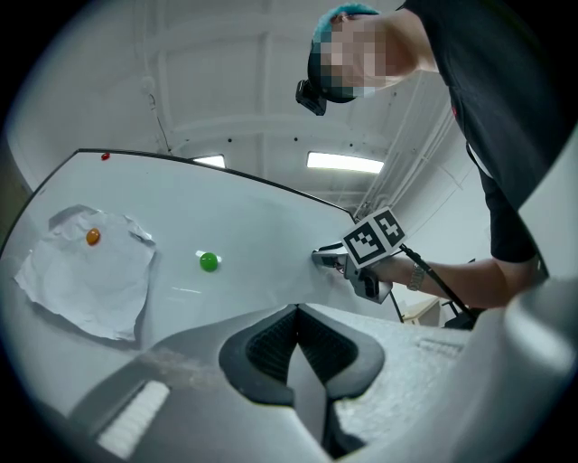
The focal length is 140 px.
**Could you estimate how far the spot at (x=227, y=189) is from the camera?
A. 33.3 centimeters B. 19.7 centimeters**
A. 33.3 centimeters

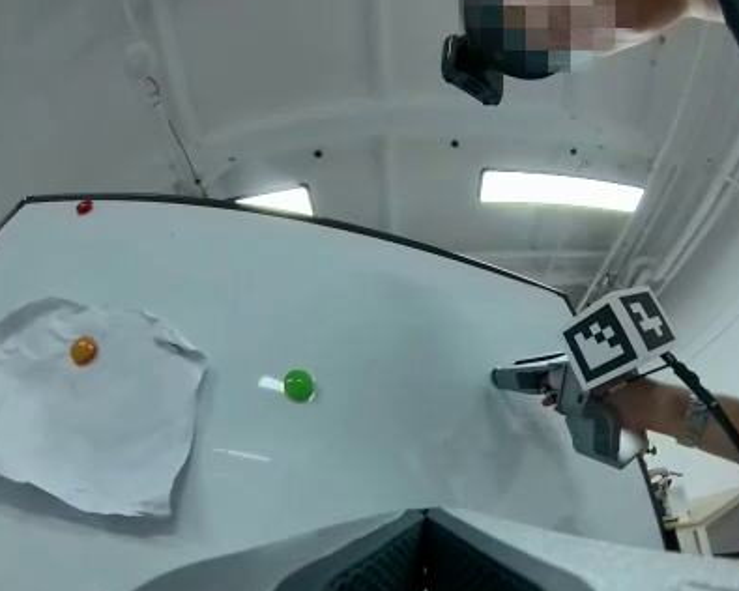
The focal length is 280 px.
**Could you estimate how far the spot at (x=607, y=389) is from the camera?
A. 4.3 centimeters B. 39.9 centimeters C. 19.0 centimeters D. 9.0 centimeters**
C. 19.0 centimeters

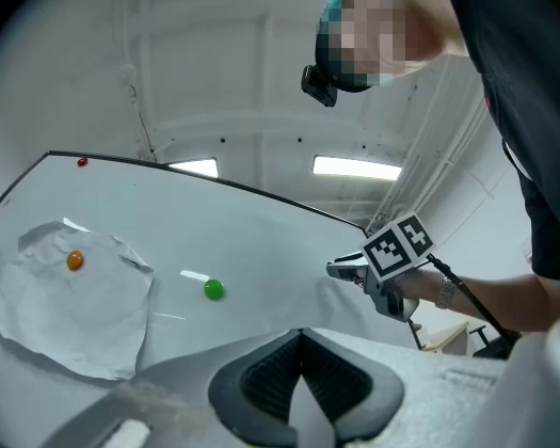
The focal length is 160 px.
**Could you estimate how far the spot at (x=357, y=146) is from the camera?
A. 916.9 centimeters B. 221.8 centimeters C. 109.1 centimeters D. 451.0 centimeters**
B. 221.8 centimeters

